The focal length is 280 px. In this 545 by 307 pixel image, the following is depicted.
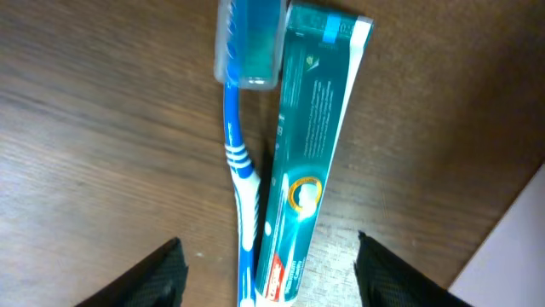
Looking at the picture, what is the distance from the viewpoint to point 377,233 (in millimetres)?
144

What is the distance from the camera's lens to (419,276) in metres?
0.066

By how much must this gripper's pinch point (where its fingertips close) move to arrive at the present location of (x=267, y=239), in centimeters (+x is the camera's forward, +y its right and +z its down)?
(2.8, -0.2, 0.4)

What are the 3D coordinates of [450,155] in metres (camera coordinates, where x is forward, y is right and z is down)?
(0.132, 0.085, 0.001)

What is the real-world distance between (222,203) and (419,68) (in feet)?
0.350

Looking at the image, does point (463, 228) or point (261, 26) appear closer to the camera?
point (261, 26)

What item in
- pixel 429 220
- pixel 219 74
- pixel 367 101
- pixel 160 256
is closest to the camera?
pixel 160 256

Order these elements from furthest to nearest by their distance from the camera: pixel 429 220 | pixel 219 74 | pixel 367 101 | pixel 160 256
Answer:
pixel 429 220 > pixel 367 101 > pixel 219 74 > pixel 160 256

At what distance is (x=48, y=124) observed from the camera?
117mm

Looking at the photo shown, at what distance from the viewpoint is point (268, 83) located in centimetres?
10.4

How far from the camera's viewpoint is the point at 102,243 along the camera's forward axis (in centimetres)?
13.7

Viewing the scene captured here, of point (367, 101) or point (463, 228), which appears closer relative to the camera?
point (367, 101)

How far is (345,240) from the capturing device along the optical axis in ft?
0.473

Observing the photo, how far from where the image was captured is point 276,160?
115mm

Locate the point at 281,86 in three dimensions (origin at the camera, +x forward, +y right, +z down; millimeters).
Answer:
(107, 3, -26)

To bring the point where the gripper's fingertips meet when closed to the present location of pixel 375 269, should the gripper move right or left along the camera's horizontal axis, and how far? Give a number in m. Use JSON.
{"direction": "right", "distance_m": 0.030}

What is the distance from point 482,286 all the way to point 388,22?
15.8 centimetres

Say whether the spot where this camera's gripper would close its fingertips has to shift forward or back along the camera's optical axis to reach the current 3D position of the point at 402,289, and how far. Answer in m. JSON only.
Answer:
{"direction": "back", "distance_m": 0.032}

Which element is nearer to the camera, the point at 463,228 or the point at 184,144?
the point at 184,144

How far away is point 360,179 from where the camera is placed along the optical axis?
0.133 meters

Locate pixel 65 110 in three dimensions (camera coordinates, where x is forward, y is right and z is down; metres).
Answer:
(0.116, -0.088, -0.018)

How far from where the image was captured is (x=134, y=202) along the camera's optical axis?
131mm

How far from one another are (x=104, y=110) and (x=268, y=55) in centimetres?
7.5

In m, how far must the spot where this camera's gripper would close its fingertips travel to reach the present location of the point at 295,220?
0.025

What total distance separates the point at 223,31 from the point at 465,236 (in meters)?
0.158
